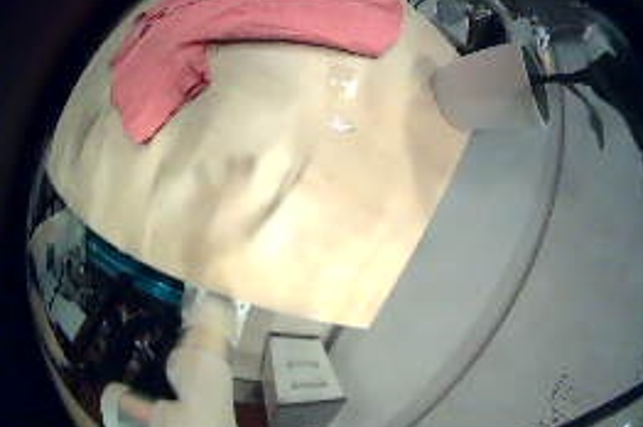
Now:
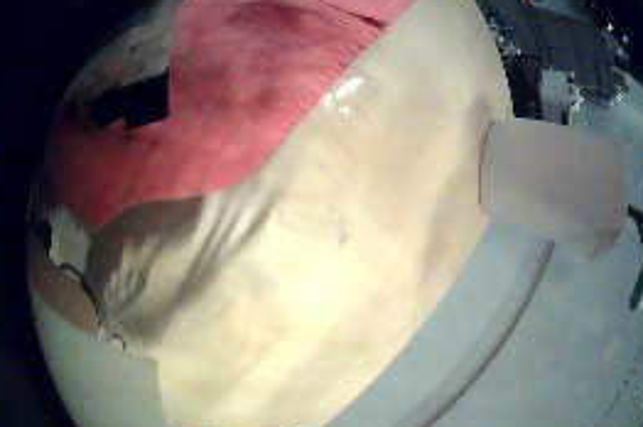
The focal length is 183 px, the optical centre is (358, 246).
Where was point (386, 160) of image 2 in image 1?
[365, 97]
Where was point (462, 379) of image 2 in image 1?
[503, 303]
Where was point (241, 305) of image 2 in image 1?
[311, 159]
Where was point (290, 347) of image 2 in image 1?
[335, 194]
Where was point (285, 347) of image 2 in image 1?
[333, 193]
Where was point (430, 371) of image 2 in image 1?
[472, 302]
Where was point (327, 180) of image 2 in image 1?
[341, 107]
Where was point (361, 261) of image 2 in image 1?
[366, 143]
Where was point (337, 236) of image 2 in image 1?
[350, 129]
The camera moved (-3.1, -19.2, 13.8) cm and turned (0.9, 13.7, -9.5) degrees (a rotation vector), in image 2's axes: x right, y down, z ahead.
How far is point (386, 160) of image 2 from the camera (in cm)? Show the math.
In image 1: (365, 97)
Lens distortion: too large to triangulate
Estimated depth ≈ 13.4 cm
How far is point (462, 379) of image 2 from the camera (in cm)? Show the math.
In image 1: (503, 303)
Lens distortion: too large to triangulate
Estimated depth ≈ 52.7 cm
